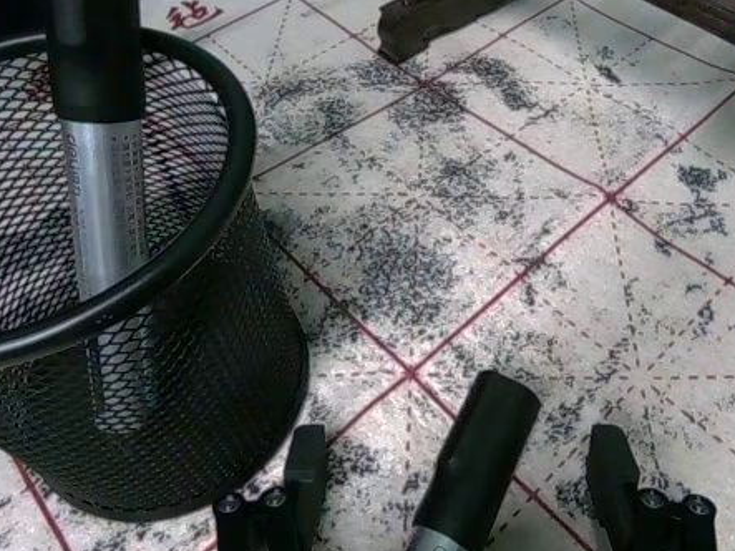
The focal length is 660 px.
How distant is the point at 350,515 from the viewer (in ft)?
0.587

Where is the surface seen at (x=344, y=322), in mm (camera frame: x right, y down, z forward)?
(-7, 15, 212)

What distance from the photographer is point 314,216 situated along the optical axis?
9.36 inches

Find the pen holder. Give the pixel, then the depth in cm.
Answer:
(216, 324), 13.9 cm

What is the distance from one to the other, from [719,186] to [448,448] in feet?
0.486

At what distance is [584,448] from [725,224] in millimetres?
102

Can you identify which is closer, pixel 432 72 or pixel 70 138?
pixel 70 138

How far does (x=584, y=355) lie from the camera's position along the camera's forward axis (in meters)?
0.198

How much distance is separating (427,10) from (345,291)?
139 mm

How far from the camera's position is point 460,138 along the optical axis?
25.6 cm

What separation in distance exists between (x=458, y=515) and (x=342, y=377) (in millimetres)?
57

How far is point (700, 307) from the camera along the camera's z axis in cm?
20.3

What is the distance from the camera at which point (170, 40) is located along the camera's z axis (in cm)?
15.1

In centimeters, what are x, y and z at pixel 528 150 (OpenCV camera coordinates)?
(6.3, -4.9, 25.0)

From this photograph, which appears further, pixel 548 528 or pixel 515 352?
pixel 515 352

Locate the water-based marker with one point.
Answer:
[472,465]

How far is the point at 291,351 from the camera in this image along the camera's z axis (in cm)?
18.9

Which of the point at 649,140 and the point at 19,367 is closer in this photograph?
the point at 19,367

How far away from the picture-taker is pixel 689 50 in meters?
0.279
